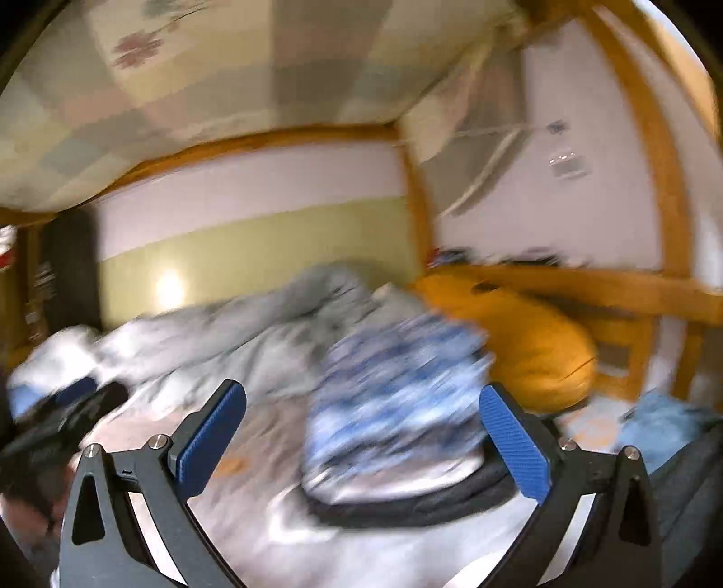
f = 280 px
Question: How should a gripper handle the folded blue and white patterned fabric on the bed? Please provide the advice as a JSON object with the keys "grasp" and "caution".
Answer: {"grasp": "Pinch several layers of the folded fabric firmly between the fingers and lift slowly.", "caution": "Keep the stack level so that it does not unfold, and avoid catching the items beneath it."}

Question: How much depth separates the spot at (531, 182) from the spot at (223, 266)?
Answer: 40.3 centimeters

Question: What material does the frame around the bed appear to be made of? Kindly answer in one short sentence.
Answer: The frame appears to be made of wood.

Question: Is it the case that the spot at (285, 85) lies farther from the camera than the spot at (335, 434)?
Answer: yes

Question: is the orange pillow at (537, 339) nearer to camera compared to the spot at (311, 230)
Answer: yes

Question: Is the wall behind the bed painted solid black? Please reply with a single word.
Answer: No

